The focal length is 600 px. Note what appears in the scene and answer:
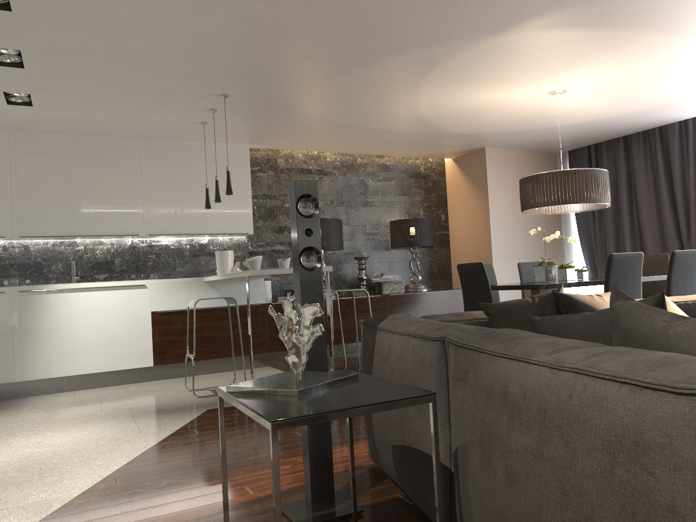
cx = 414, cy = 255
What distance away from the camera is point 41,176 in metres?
5.81

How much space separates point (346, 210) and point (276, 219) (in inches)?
36.9

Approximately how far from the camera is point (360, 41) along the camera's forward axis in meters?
4.08

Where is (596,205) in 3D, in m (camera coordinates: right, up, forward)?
(1.64, 0.44, 5.37)

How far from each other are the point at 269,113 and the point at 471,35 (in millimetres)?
2358

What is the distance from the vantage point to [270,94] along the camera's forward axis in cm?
509

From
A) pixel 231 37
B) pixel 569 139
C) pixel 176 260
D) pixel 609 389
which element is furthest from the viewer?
pixel 569 139

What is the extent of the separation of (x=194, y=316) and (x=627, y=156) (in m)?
5.74

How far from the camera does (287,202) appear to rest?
24.2 ft

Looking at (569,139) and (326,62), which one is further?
(569,139)

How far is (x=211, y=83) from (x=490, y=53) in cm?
220

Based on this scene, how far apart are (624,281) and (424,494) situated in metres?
2.93

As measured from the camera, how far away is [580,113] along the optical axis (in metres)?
6.31

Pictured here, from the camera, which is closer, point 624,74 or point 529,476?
point 529,476

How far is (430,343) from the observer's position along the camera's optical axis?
2.02 meters

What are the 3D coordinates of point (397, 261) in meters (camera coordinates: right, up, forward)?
(-0.21, -0.08, 8.08)

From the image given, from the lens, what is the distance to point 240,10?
3.52 metres

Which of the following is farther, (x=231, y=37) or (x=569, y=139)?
(x=569, y=139)

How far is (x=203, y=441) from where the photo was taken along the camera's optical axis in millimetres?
3450

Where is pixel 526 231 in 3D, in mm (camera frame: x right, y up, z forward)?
(1515, 318, 8040)

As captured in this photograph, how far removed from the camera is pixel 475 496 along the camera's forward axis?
1.60 m

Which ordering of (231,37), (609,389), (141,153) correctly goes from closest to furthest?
1. (609,389)
2. (231,37)
3. (141,153)

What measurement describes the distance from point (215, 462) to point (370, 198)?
17.3 feet
